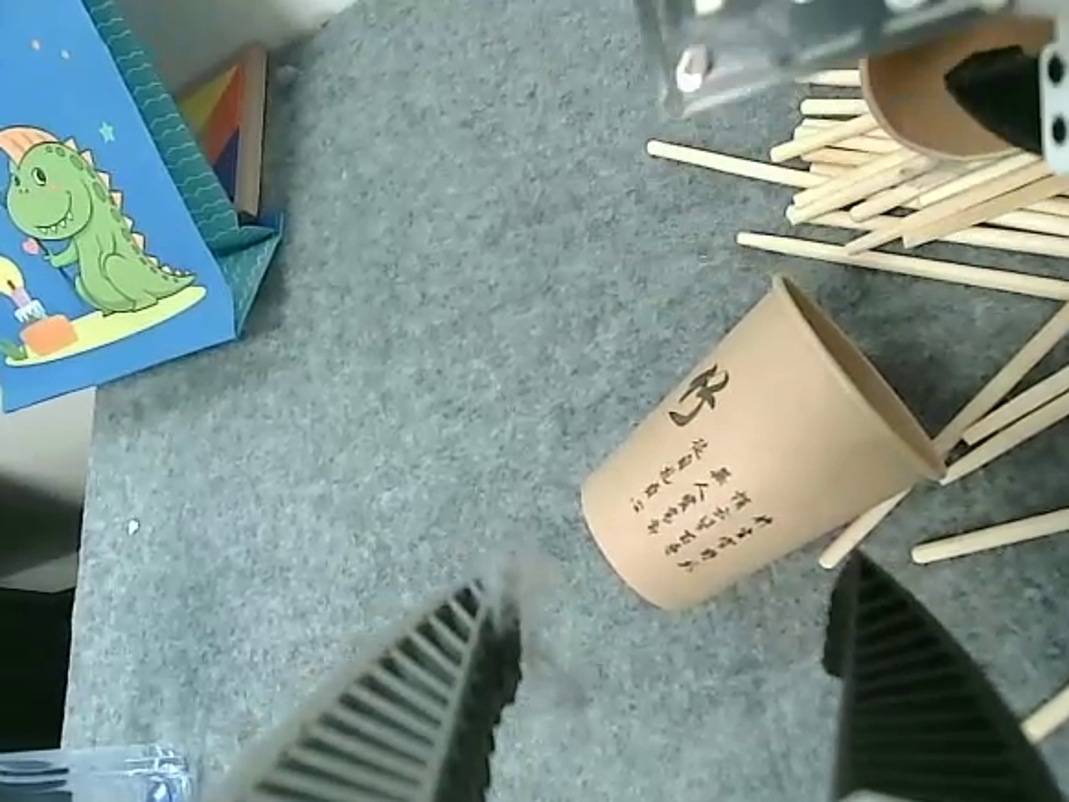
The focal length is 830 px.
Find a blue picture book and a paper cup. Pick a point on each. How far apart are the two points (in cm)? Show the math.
Blue picture book: pixel (133, 267), depth ≈ 41.7 cm
Paper cup: pixel (782, 436), depth ≈ 21.4 cm
Gap in the image plane ≈ 29.0 cm
Depth gap = 41.7 - 21.4 = 20.3 cm
Total distance = √(gap in the image plane² + depth gap²) = √(29.0² + 20.3²) = 35.4 cm
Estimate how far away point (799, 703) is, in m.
0.259
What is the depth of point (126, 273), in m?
0.420
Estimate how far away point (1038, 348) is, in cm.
24.5
